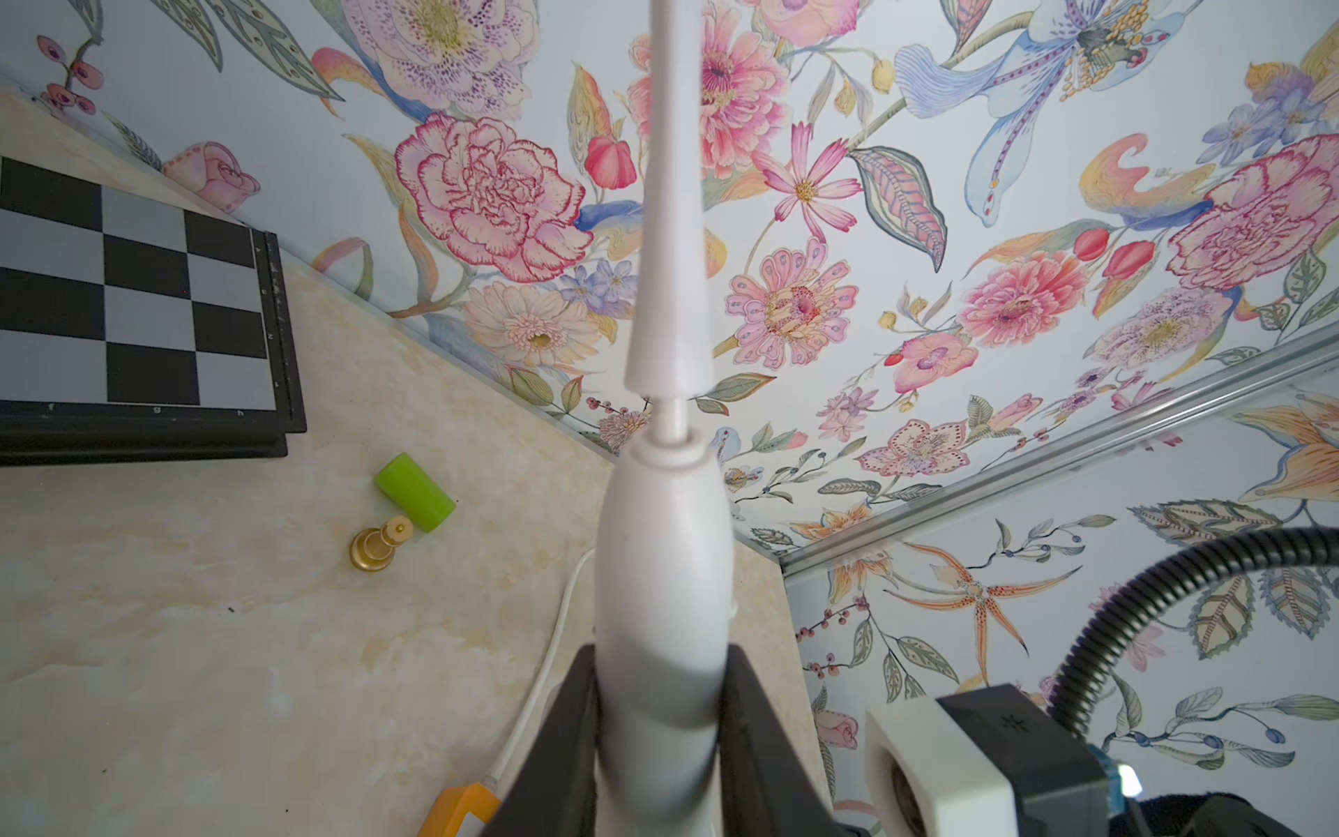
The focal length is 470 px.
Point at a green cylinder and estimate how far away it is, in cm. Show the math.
Pixel: (420, 498)
Edge pixels: (387, 465), (442, 521)
Apparent span = √((442 − 387)² + (521 − 465)²) = 78 px
Actual span ≈ 5.7 cm
Distance = focal length × actual span ÷ apparent span = 470 × 5.7 ÷ 78 = 34.3 cm
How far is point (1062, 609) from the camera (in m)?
0.635
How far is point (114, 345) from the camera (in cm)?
25.7
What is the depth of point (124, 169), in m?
0.335
